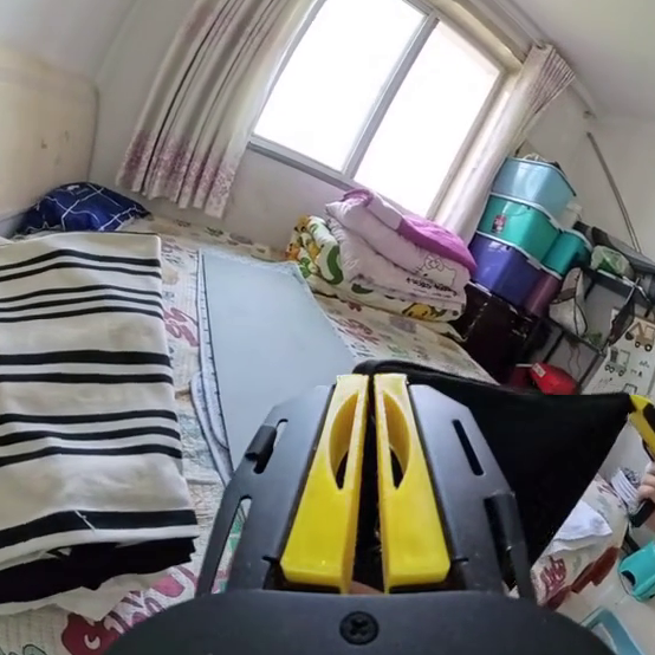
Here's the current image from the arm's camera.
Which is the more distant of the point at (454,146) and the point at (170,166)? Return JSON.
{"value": "point at (454,146)"}
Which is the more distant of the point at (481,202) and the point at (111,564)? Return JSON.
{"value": "point at (481,202)"}
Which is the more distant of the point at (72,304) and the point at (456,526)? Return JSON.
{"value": "point at (72,304)"}
